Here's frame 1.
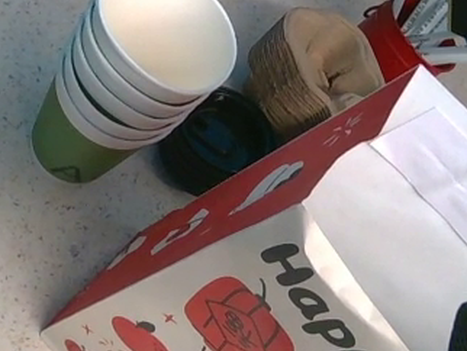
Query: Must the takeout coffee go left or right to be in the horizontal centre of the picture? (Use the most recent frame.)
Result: right
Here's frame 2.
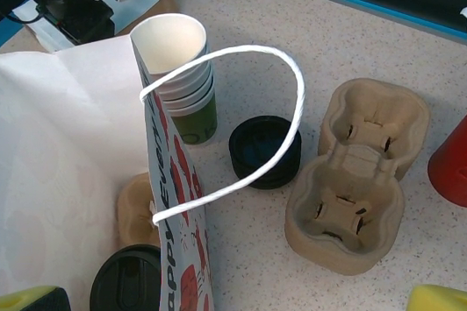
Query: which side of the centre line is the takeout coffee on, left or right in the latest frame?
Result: left
